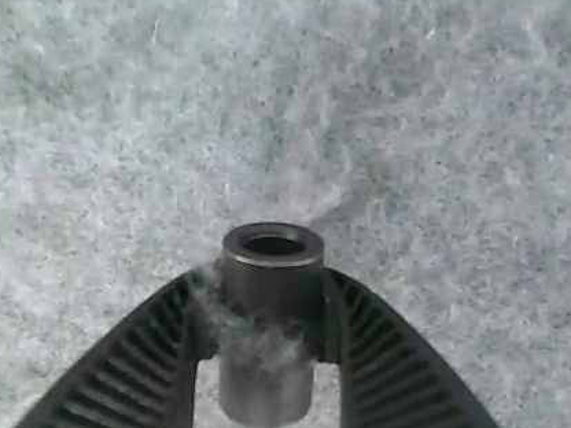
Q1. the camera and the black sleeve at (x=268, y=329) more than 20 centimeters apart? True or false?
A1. False.

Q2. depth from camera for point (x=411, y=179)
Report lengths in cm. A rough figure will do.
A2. Approximately 15 centimeters.

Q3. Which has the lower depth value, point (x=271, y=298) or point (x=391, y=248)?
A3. Point (x=271, y=298).

